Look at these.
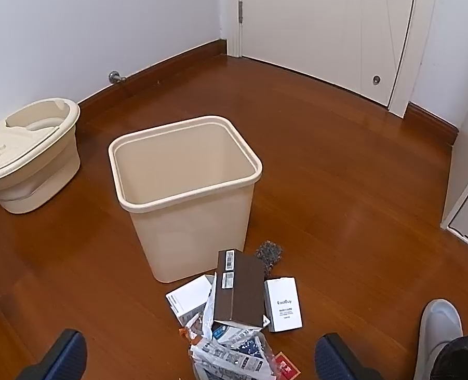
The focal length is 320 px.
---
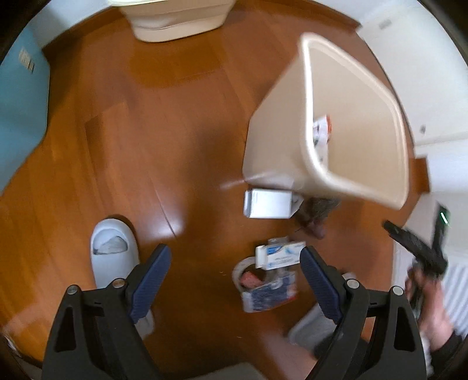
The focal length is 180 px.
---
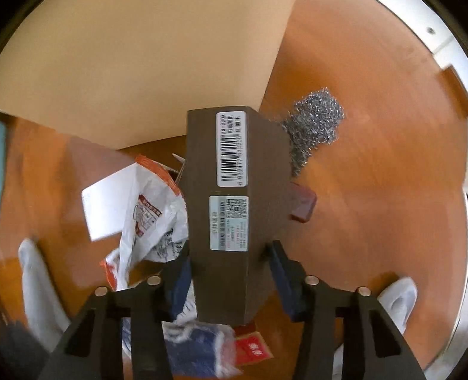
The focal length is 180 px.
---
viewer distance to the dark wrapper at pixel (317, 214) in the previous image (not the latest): 407 millimetres
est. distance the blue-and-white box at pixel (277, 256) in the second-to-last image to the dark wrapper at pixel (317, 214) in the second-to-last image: 150 millimetres
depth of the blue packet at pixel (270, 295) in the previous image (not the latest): 335 millimetres
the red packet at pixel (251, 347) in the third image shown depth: 171 millimetres
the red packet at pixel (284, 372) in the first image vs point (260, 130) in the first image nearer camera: the red packet at pixel (284, 372) in the first image
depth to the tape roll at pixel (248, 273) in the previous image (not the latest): 368 millimetres
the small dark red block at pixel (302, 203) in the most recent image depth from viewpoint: 180 millimetres
